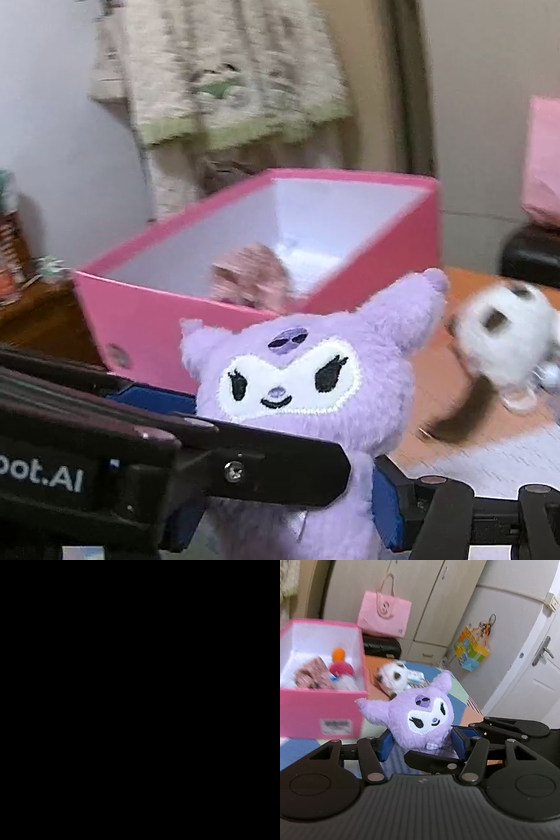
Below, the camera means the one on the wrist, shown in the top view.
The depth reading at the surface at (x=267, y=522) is 0.12 m.
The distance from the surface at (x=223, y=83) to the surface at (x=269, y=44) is 0.19 m.
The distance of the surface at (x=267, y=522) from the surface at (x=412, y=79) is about 1.32 m.
